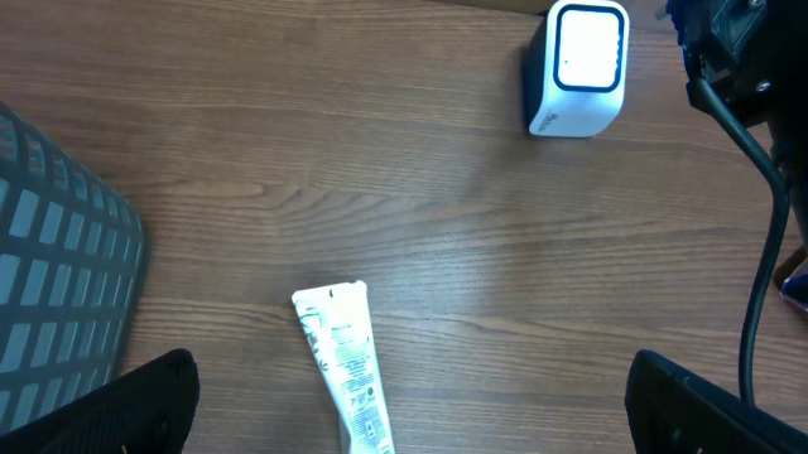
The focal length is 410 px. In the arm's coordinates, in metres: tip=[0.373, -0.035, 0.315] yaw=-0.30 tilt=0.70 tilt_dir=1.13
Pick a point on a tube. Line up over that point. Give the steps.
Tube: pixel (330, 307)
Going straight down, the gripper lands at: (364, 338)
Error right in the image ≈ -0.033 m
Error up in the image ≈ 0.029 m
Image right, in the arm's axes = (cos(yaw), sin(yaw)) = (cos(-0.30), sin(-0.30)) = (0.955, -0.296)
Image up, in the arm's axes = (-sin(yaw), cos(yaw)) = (0.296, 0.955)
Move = error right × image right + error up × image up = -0.033 × (0.955, -0.296) + 0.029 × (0.296, 0.955) = (-0.023, 0.037) m
Target = tip + move = (0.373, -0.035) + (-0.023, 0.037) = (0.350, 0.002) m
Length of the move = √((-0.023)² + 0.037²) = 0.044 m
Lined up before the move (within 0.02 m)? 0.044 ≥ 0.02, so no
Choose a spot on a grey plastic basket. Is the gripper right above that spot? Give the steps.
Grey plastic basket: pixel (73, 245)
Going straight down, the gripper lands at: (364, 338)
Error right in the image ≈ -0.196 m
Error up in the image ≈ 0.060 m
Image right, in the arm's axes = (cos(yaw), sin(yaw)) = (cos(-0.30), sin(-0.30)) = (0.955, -0.296)
Image up, in the arm's axes = (-sin(yaw), cos(yaw)) = (0.296, 0.955)
Move = error right × image right + error up × image up = -0.196 × (0.955, -0.296) + 0.060 × (0.296, 0.955) = (-0.169, 0.115) m
Target = tip + move = (0.373, -0.035) + (-0.169, 0.115) = (0.204, 0.080) m
Length of the move = √((-0.169)² + 0.115²) = 0.204 m
Lined up (within 0.02 m)? 0.204 ≥ 0.02, so no
